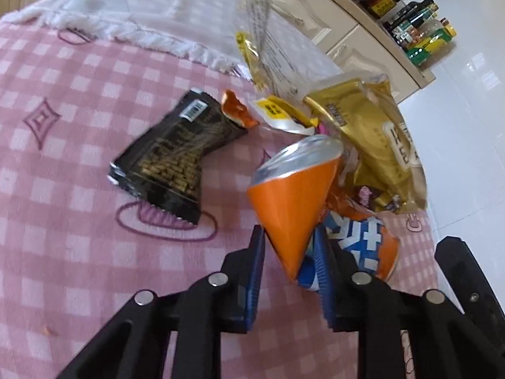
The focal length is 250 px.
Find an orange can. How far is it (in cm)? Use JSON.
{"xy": [297, 199], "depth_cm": 10.5}
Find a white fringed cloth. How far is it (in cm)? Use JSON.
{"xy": [138, 11], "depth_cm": 15.6}
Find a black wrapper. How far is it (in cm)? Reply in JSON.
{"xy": [173, 155], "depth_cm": 11.7}
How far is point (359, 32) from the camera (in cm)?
66.5
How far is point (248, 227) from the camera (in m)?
0.141
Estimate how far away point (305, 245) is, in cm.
10.6
